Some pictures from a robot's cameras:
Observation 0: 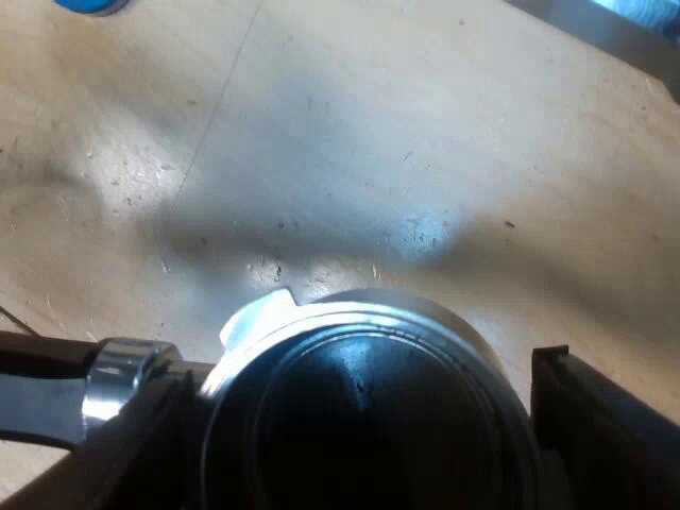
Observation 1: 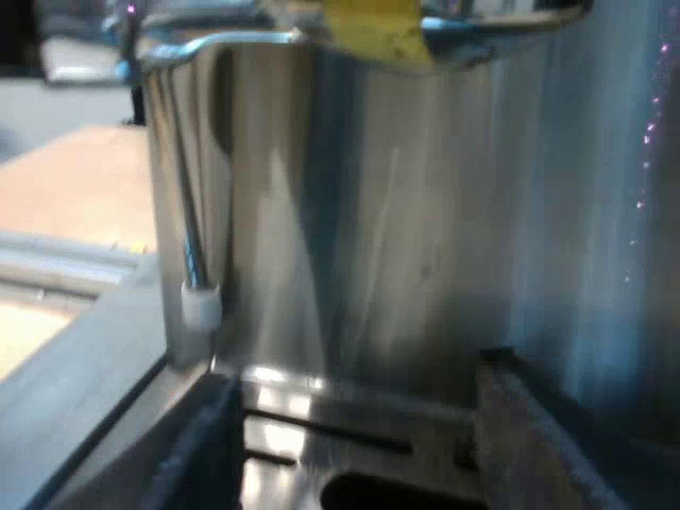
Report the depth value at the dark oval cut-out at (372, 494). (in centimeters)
Roughly 19.2 centimetres.
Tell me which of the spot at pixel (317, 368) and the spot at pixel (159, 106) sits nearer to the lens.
The spot at pixel (159, 106).
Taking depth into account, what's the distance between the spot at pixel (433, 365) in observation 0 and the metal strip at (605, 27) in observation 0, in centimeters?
Roughly 17.4 centimetres.
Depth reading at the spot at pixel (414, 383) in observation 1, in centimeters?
Roughly 22.2 centimetres.
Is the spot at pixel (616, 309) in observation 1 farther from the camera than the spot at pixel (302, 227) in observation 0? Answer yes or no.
No.
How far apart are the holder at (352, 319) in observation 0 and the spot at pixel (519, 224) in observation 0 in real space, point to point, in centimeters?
Roughly 18.3 centimetres.
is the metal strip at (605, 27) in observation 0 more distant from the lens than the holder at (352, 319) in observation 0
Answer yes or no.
Yes.
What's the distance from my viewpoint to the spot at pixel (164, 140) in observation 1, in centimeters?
Roughly 19.5 centimetres.
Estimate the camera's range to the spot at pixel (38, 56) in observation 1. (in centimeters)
Roughly 10.2 centimetres.
